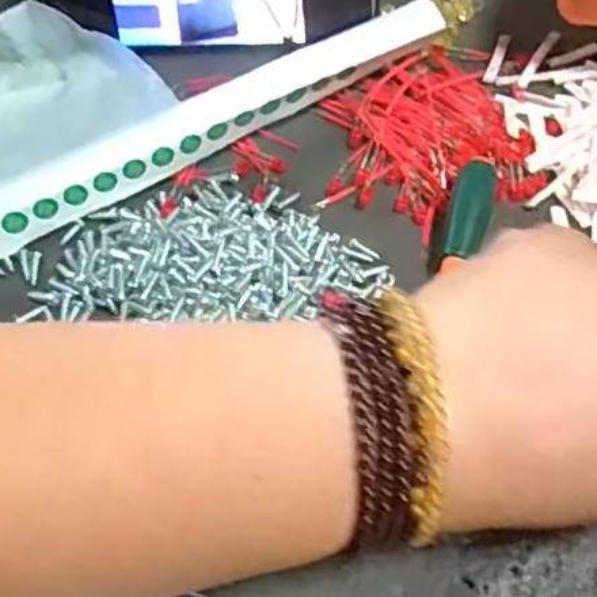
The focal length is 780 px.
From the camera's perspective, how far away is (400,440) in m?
0.185

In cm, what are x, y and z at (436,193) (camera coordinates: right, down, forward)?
(5.8, -4.4, 32.5)

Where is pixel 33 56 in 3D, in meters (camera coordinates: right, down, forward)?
(-0.132, -0.121, 0.398)

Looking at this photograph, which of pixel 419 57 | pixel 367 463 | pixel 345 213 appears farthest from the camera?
pixel 419 57

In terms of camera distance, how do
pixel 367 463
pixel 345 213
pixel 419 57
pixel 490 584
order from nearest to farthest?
pixel 367 463 → pixel 490 584 → pixel 345 213 → pixel 419 57

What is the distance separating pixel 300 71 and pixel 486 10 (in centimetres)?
11.8

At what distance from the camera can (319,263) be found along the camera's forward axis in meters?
0.304

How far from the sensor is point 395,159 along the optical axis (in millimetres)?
339

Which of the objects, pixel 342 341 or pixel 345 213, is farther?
pixel 345 213

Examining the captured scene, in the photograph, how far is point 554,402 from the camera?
0.606 feet

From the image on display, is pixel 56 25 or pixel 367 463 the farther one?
pixel 56 25

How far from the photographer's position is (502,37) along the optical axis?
1.250 ft

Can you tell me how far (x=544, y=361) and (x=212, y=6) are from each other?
0.275 metres

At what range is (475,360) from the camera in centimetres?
18.9

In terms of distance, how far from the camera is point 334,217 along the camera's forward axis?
32.8cm

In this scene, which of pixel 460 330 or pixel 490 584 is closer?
pixel 460 330

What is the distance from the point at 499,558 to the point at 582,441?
0.071m

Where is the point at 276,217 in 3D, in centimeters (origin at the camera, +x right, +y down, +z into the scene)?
(-0.9, -3.4, 32.5)

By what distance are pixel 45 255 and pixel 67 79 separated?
10.8cm

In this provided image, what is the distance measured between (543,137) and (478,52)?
0.074 meters

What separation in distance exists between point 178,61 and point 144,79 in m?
0.021

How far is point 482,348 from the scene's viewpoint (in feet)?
0.623

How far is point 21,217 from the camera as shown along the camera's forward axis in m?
0.325
